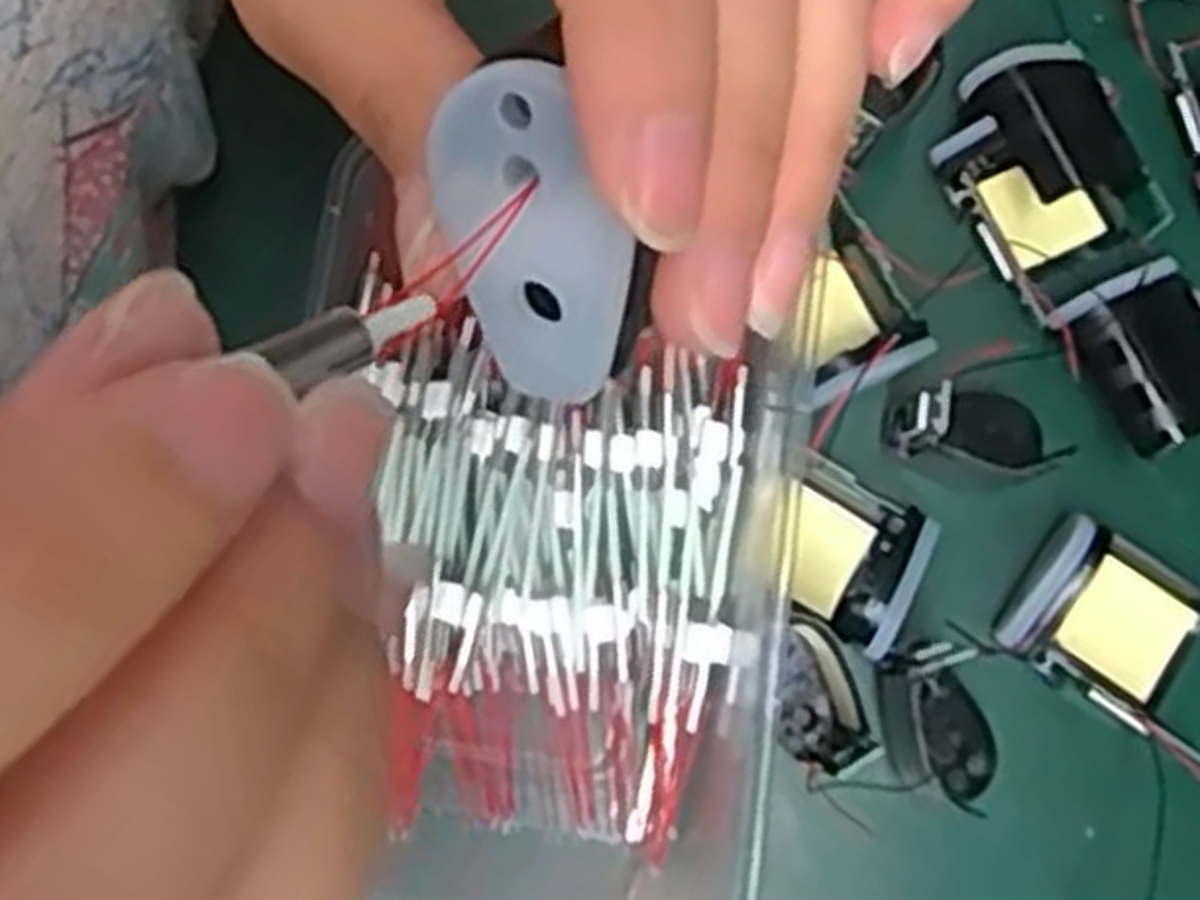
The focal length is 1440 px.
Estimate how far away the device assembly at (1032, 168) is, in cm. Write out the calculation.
Edge pixels: (978, 66), (1117, 277)
Real span ~ 6.3 cm
Span in the image = sqrt((1117 - 978)**2 + (277 - 66)**2) = 253 px
Distance = focal length * real span / span in the image = 1440 * 6.3 / 253 = 35.9 cm
